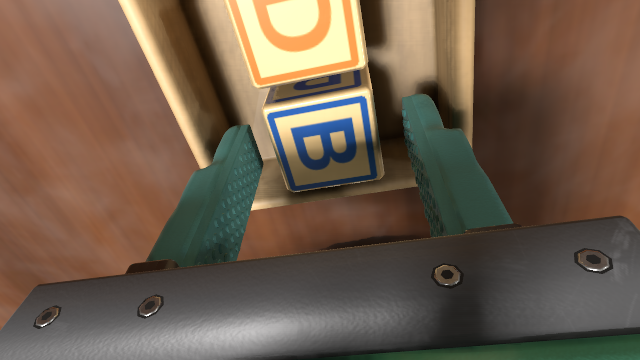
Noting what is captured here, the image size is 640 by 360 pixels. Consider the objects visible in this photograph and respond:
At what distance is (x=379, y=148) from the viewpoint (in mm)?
142

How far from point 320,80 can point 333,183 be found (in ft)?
0.13

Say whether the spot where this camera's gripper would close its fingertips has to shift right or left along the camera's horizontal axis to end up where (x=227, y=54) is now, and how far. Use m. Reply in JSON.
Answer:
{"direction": "left", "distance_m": 0.043}

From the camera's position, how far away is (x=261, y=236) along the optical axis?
23.5 cm

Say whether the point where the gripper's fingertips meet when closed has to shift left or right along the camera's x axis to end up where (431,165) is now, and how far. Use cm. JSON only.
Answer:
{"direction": "right", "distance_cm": 2.7}

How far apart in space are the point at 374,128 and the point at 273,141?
0.123ft

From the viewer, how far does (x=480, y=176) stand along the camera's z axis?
0.10 meters

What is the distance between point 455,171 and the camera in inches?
3.85

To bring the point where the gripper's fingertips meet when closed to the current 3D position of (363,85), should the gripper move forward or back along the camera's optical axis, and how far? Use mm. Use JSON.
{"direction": "back", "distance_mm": 23}

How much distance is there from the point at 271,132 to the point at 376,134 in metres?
0.04

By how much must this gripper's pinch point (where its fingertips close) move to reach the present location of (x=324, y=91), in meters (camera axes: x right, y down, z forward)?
(-0.002, -0.012, -0.020)

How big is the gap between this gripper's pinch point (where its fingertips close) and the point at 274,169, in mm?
43

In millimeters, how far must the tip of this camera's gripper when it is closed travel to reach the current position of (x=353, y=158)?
17

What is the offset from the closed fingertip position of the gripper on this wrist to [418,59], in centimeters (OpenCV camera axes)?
(3.8, -3.2, 0.8)

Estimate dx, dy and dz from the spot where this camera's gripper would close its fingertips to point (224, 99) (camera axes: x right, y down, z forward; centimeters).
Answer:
(-4.7, -1.8, 2.3)

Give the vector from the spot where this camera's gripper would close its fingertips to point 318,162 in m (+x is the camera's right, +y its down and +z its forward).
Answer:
(-0.004, 0.012, -0.007)

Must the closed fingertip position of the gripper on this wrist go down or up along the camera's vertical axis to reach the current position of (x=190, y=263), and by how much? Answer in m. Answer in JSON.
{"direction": "down", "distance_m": 0.039}

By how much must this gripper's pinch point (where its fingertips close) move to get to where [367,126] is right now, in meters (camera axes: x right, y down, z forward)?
(0.014, 0.000, -0.017)

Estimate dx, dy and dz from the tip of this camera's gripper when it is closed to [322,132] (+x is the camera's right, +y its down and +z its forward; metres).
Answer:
(-0.002, 0.002, -0.014)

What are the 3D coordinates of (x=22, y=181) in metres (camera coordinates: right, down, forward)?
(-0.170, 0.001, 0.215)
